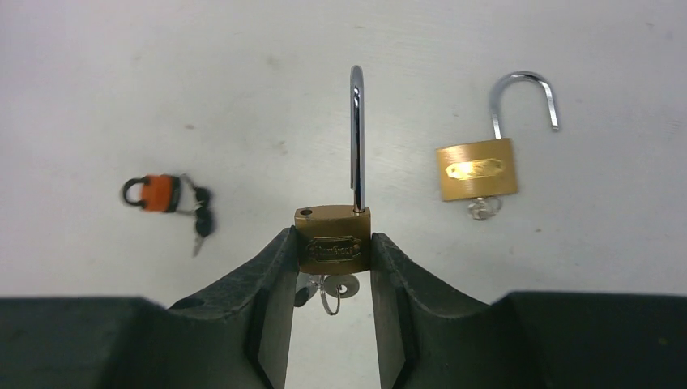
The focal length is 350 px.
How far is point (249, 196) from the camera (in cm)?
40.3
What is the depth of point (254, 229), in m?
0.401
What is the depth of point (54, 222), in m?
0.487
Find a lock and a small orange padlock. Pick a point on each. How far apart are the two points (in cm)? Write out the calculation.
Lock: pixel (332, 226), depth ≈ 13.6 cm
Small orange padlock: pixel (160, 186), depth ≈ 39.9 cm
Gap in the image plane ≈ 20.3 cm
Depth gap = 39.9 − 13.6 = 26.3 cm
Straight-line distance = √(gap in the image plane² + depth gap²) = √(20.3² + 26.3²) = 33.2 cm
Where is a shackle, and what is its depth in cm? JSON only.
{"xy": [518, 76], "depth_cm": 32.5}
